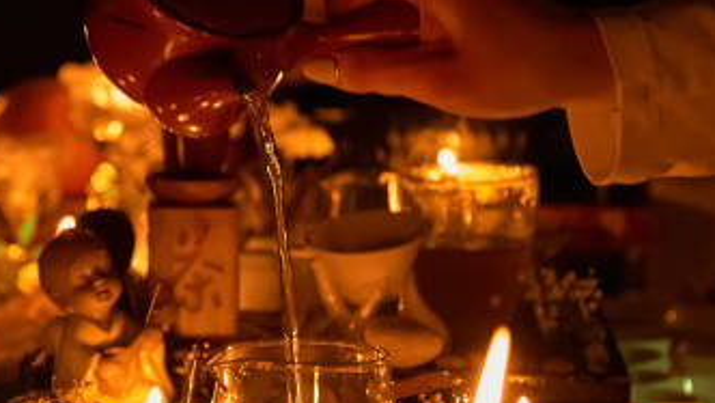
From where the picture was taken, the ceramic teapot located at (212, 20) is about 119.3cm away.
